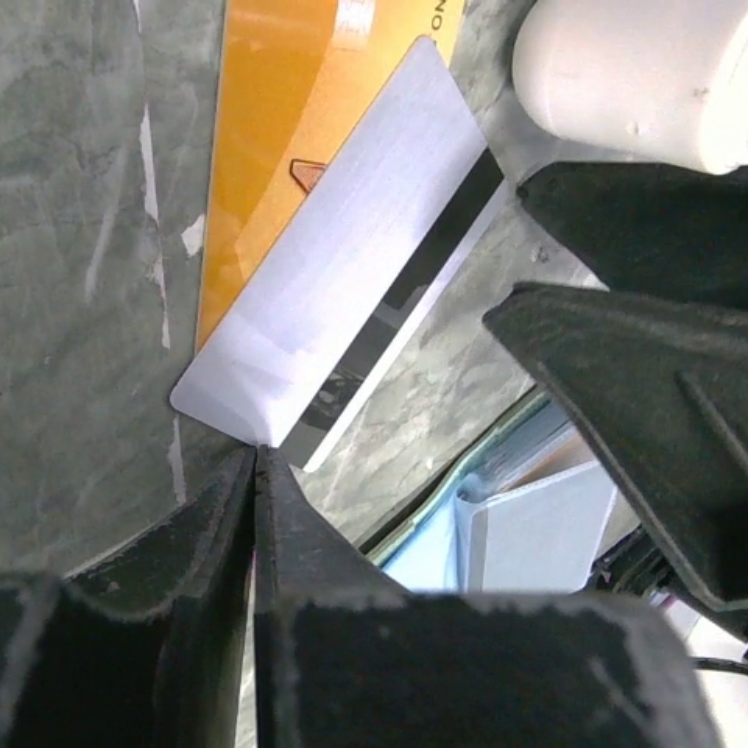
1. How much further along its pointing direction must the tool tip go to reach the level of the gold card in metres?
0.034
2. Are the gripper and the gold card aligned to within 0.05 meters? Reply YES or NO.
NO
